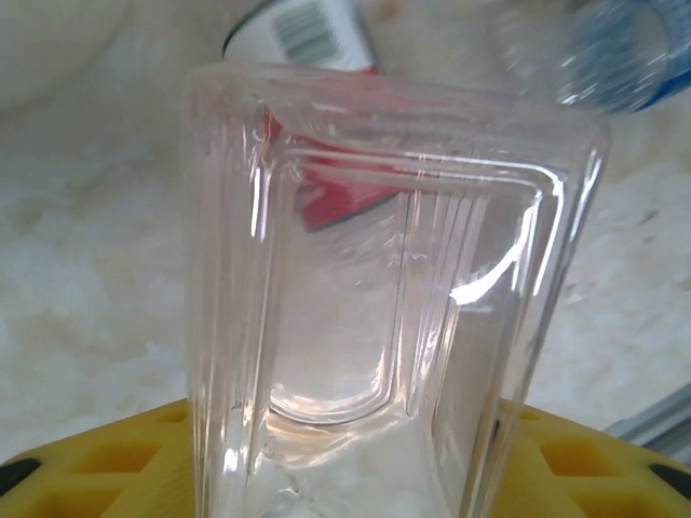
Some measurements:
What distance separates the spot at 39,334 from the camera, in centimetres? 20.5 centimetres
Is it the spot at 510,432 or the spot at 185,70 that's closer to the camera? the spot at 510,432
What is the distance between the camera and the spot at 629,379, in centimetres? 29.3 centimetres
Can you tell how far the spot at 381,55 is from the camera, in centimetres? 23.6 centimetres
How far does the camera sit from the spot at 192,217, in centimetres? 21.8 centimetres
How far back from the lens is the spot at 109,116, in centimetres? 20.6 centimetres
